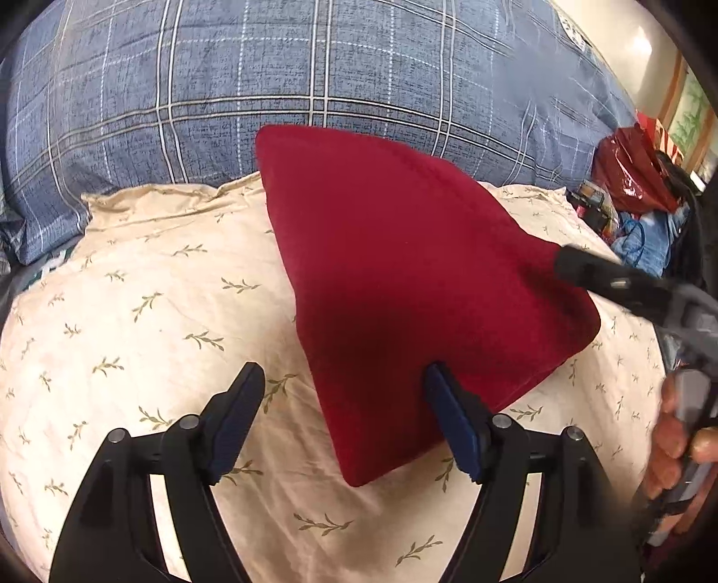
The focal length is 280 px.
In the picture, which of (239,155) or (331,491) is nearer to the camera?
(331,491)

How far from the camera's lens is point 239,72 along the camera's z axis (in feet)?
0.60

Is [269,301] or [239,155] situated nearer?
[269,301]

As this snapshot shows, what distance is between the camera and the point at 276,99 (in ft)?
0.69

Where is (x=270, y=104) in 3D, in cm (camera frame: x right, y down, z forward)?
(-7.2, -18.0, 21.2)

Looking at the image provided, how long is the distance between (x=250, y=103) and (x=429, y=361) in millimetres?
259

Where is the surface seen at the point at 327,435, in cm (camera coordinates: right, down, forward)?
(-0.9, 7.2, 12.6)

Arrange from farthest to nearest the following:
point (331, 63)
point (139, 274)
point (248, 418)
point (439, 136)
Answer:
point (439, 136) → point (331, 63) → point (139, 274) → point (248, 418)

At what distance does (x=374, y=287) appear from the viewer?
12.1 cm

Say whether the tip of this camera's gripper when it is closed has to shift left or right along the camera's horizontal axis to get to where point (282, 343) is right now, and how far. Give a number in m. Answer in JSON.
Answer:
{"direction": "left", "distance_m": 0.036}

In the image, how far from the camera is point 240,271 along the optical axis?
178 mm

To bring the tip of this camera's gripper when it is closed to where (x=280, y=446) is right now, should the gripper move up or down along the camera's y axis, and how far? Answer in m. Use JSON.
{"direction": "down", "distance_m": 0.041}

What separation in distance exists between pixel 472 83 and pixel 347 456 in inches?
15.78

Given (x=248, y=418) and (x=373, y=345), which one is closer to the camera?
(x=248, y=418)

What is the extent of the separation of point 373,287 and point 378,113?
230mm

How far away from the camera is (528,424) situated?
133 mm

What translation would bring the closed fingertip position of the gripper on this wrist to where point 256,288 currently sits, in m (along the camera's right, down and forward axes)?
(-0.057, -0.037, 0.042)

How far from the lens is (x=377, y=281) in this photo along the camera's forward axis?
122 mm

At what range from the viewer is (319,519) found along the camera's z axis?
0.319 ft

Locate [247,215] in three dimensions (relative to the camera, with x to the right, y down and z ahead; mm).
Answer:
(-83, -65, 216)

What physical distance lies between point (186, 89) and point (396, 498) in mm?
343

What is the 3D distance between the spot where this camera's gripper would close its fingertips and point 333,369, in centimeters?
2.3

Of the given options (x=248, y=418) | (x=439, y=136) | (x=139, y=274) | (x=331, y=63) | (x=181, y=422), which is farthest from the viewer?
(x=439, y=136)

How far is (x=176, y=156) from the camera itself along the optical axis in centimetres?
20.7

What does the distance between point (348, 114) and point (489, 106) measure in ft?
0.66

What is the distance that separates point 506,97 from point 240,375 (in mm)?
434

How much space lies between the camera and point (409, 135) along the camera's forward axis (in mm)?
275
